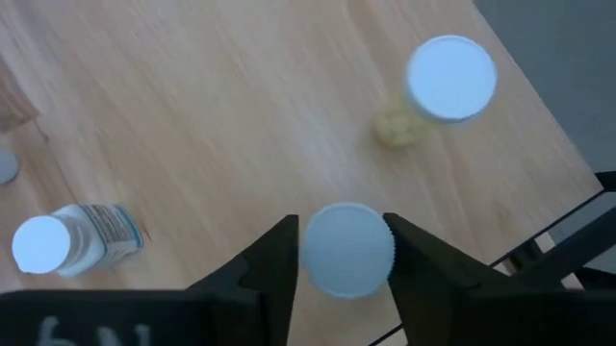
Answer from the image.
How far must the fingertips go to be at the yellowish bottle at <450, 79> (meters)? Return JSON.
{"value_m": 0.059}
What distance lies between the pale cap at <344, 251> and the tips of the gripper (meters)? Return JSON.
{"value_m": 0.033}
